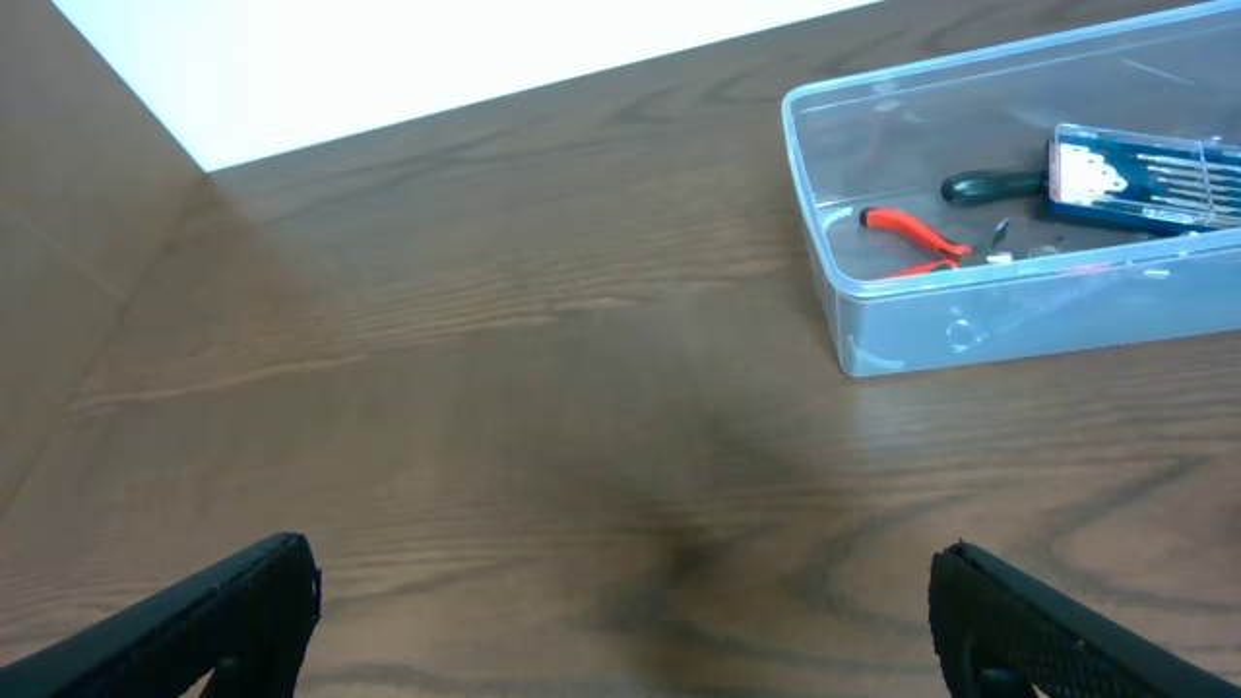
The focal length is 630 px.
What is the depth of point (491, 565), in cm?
37.1
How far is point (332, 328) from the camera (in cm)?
53.2
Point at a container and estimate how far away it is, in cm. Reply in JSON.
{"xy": [1100, 287], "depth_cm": 31.7}
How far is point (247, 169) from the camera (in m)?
0.741
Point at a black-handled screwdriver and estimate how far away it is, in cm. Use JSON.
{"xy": [976, 187], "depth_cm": 44.0}
